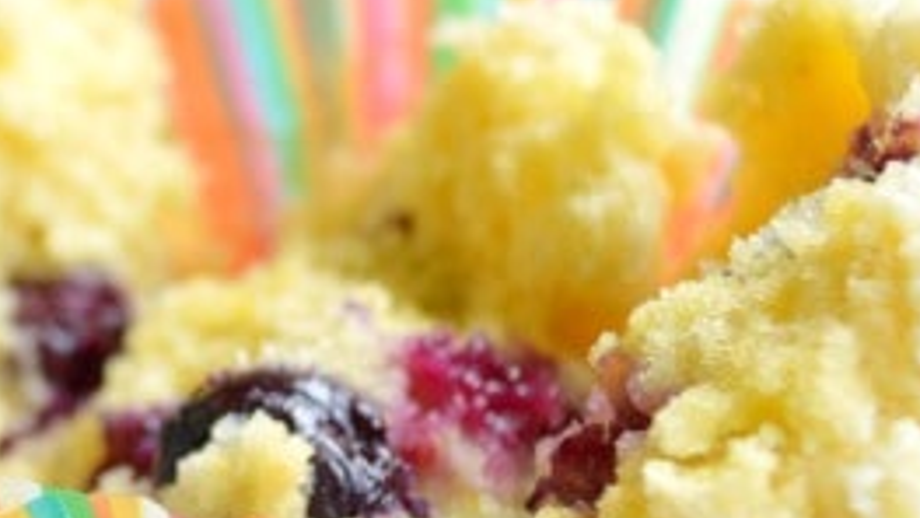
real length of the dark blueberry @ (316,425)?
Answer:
0.5 inches
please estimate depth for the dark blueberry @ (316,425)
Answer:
8.0 inches
